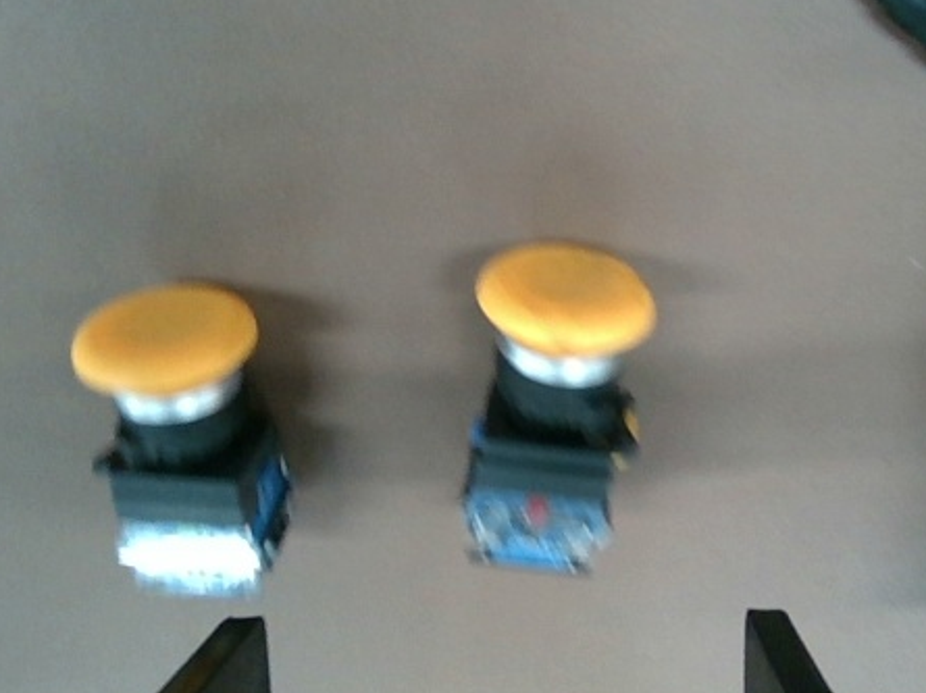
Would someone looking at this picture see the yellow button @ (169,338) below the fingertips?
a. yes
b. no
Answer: b. no
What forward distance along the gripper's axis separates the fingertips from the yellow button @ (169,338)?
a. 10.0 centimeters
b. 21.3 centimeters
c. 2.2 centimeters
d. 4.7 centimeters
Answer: c. 2.2 centimeters
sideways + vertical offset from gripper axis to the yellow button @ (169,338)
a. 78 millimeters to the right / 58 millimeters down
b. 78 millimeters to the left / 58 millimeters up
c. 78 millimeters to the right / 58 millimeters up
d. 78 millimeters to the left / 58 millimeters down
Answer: b. 78 millimeters to the left / 58 millimeters up
